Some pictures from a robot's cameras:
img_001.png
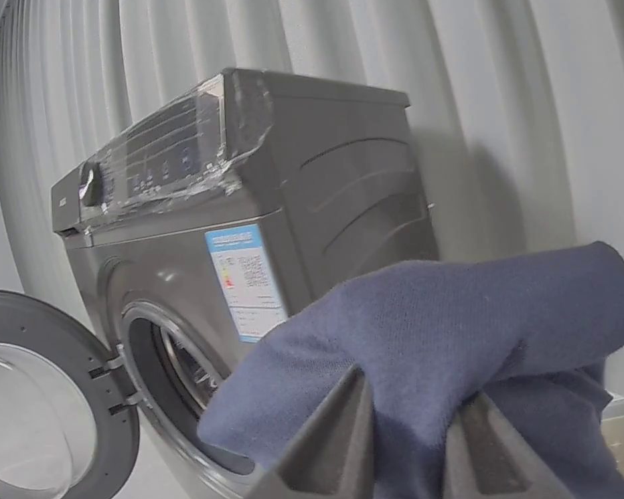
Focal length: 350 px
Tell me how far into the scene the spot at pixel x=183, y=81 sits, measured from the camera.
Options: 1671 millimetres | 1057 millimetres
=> 1057 millimetres
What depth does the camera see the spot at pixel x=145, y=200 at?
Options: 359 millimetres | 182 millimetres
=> 359 millimetres
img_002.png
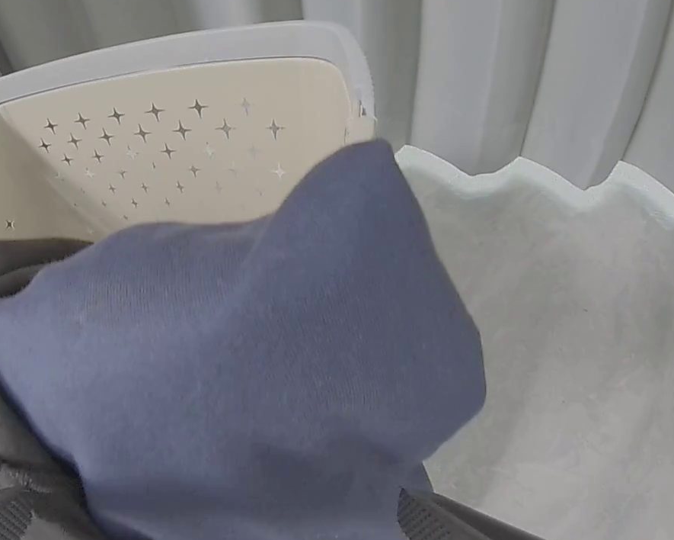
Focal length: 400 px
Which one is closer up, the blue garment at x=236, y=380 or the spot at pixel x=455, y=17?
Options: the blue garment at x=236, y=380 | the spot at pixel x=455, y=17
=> the blue garment at x=236, y=380
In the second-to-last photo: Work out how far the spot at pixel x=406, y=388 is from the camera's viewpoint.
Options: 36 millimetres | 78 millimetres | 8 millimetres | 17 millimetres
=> 78 millimetres
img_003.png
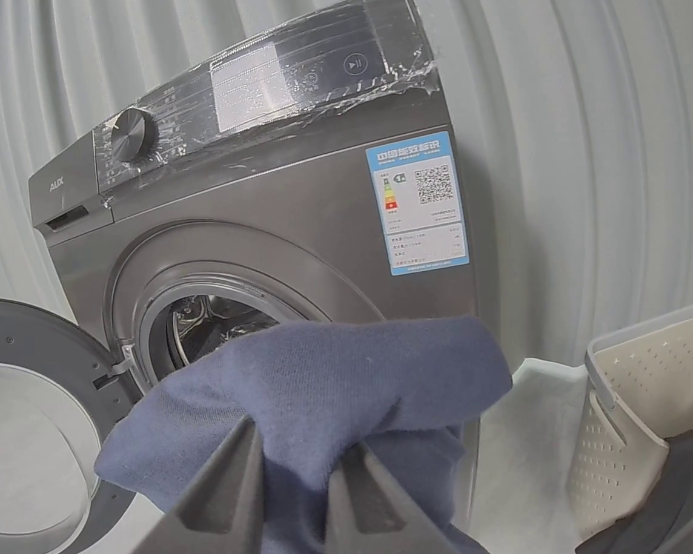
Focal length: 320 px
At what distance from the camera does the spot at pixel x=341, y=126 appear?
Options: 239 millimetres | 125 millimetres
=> 239 millimetres
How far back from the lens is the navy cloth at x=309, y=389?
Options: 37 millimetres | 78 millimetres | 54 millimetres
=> 78 millimetres
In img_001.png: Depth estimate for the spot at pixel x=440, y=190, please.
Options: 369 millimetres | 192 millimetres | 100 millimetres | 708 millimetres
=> 708 millimetres
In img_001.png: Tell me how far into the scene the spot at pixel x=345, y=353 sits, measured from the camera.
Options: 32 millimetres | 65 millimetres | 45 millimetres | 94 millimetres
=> 94 millimetres
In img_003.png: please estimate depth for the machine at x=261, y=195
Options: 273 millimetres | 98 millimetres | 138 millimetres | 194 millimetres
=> 273 millimetres
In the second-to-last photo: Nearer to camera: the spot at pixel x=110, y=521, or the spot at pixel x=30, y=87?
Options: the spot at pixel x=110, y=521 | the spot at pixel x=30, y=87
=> the spot at pixel x=110, y=521
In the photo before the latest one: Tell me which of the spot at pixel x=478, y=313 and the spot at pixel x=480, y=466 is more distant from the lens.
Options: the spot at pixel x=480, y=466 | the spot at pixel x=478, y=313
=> the spot at pixel x=478, y=313
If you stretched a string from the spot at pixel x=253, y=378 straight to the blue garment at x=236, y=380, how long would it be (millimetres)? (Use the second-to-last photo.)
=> 4 millimetres
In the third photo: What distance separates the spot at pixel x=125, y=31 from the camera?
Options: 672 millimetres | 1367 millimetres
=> 672 millimetres
